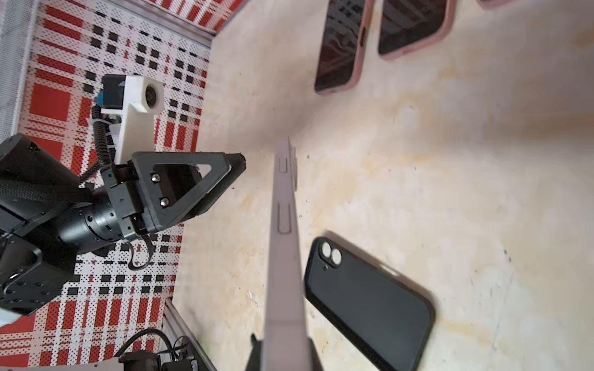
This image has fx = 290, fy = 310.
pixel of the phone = (284, 259)
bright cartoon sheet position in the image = Not in frame.
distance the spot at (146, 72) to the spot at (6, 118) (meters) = 0.325
